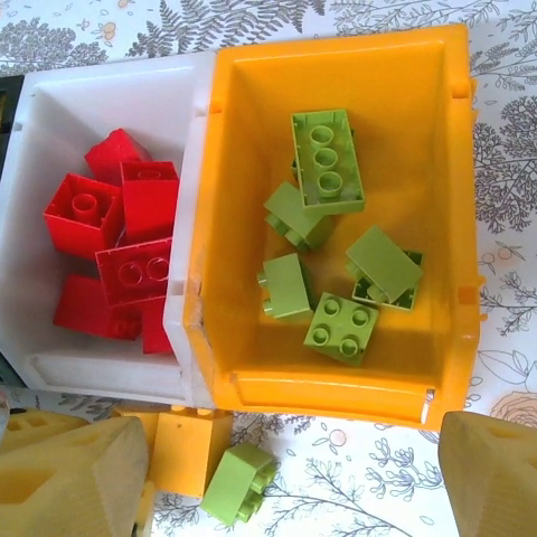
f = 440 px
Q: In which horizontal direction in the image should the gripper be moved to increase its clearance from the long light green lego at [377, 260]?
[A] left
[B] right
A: [A]
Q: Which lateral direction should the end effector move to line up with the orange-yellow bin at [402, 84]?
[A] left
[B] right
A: [B]
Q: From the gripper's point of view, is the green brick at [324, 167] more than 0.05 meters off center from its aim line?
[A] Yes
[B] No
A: [B]
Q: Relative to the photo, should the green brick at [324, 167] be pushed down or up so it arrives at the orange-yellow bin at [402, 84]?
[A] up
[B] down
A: [A]
